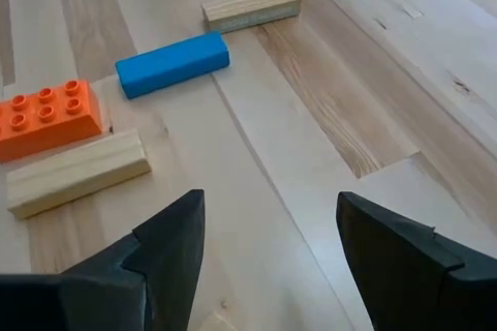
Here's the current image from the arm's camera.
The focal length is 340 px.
To give the blue bar seen at (192, 57) more sideways clearance from the orange brick seen at (41, 120), which way should the blue bar seen at (192, 57) be slid in the image, left or right?
A) right
B) left
Answer: A
Working left-to-right across the frame, which of the orange brick seen at (41, 120) and the blue bar seen at (192, 57) gets handled last, the orange brick seen at (41, 120) or the blue bar seen at (192, 57)?
A) the blue bar
B) the orange brick
Answer: A
In OpenGL-style texture coordinates with v = 0 at the bottom of the image, which has the smaller v, the orange brick seen at (41, 120) or the blue bar seen at (192, 57)?
A) the blue bar
B) the orange brick
Answer: B
